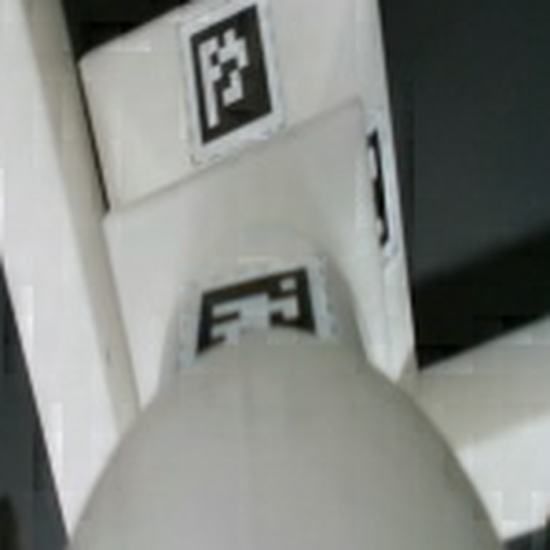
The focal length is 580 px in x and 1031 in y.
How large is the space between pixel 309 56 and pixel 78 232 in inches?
2.74

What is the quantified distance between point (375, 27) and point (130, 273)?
0.085 m

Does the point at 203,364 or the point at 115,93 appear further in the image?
the point at 115,93

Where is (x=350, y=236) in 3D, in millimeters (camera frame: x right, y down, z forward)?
(16, -5, 123)

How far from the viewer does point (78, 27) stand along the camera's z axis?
0.170 meters

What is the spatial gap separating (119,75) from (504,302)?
13.0 cm

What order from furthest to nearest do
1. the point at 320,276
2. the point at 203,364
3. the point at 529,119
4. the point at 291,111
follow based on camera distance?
1. the point at 529,119
2. the point at 291,111
3. the point at 320,276
4. the point at 203,364

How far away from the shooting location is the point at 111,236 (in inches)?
4.78

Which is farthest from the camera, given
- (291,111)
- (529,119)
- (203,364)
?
(529,119)

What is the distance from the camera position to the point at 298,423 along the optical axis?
5.8 cm

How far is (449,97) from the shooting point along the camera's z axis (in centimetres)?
18.2

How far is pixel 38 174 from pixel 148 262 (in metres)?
0.047

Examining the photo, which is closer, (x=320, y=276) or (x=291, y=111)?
(x=320, y=276)

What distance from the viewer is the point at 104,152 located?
0.556 ft

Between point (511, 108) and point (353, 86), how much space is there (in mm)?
54

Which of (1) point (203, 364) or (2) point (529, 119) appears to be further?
(2) point (529, 119)

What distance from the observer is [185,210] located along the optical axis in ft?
0.394

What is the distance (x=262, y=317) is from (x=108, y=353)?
81 millimetres

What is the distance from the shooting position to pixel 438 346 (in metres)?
0.198

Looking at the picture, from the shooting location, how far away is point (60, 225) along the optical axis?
15.3 cm

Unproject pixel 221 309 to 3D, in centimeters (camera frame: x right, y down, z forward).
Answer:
(-1.0, 0.4, 10.6)

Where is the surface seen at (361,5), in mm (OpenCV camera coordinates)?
(24, -43, 164)

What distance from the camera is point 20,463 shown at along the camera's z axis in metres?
0.199
